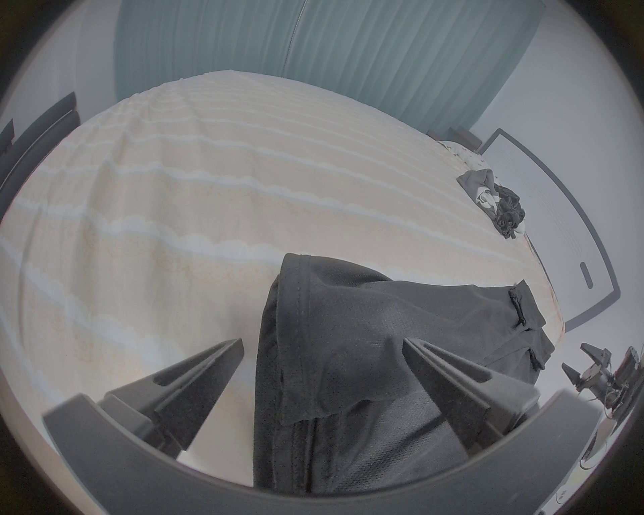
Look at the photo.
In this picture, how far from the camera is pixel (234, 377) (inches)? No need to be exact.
3 in.
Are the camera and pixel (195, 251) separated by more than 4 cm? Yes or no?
Yes.
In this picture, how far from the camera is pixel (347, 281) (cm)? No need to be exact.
13 cm.
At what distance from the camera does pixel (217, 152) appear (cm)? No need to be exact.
17 cm.
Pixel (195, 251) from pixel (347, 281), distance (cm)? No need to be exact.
11 cm.
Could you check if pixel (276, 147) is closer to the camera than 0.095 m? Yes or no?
No.
